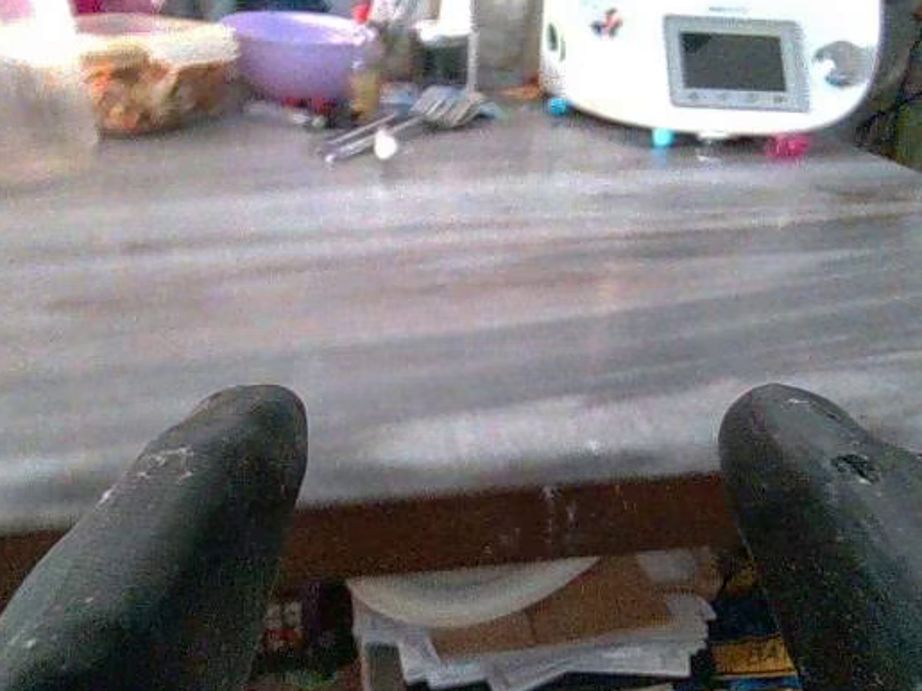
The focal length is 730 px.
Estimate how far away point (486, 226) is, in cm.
41.3
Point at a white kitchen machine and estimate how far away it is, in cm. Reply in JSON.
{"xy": [709, 45], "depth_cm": 59.6}
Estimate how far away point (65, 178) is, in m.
0.452
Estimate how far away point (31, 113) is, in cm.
43.1
